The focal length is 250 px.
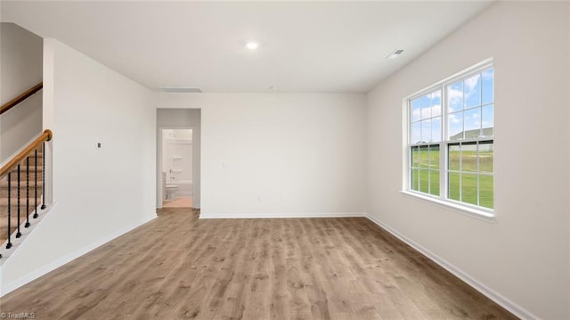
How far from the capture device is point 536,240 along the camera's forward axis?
1.83 meters

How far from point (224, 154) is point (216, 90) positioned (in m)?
1.33

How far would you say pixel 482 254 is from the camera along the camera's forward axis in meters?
2.32

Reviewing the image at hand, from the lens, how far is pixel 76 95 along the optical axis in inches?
127

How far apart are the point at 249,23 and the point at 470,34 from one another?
2.20m

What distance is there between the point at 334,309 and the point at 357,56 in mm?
3006

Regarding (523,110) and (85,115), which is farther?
(85,115)

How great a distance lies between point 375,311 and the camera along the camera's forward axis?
204 cm

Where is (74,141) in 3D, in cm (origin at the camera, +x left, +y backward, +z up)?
(270, -319, 24)

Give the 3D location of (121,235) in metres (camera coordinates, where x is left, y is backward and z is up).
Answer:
(2.67, -4.06, -1.24)

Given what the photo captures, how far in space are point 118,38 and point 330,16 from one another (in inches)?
94.8

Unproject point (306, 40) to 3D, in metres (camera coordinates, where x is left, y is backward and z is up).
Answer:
(-0.25, -2.89, 1.39)

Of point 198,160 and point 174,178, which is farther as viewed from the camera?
point 174,178

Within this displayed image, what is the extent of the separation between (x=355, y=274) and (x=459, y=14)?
9.13ft

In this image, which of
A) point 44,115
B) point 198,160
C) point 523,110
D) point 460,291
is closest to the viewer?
point 523,110

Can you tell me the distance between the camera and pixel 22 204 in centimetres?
296

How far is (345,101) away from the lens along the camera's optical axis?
5.39 meters

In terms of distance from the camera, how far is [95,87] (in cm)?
358

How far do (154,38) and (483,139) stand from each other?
12.0 feet

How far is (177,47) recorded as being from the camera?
121 inches

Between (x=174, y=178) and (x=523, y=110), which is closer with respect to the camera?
(x=523, y=110)

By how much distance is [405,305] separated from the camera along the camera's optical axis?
212 cm

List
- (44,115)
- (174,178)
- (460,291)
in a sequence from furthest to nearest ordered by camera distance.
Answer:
(174,178) > (44,115) > (460,291)
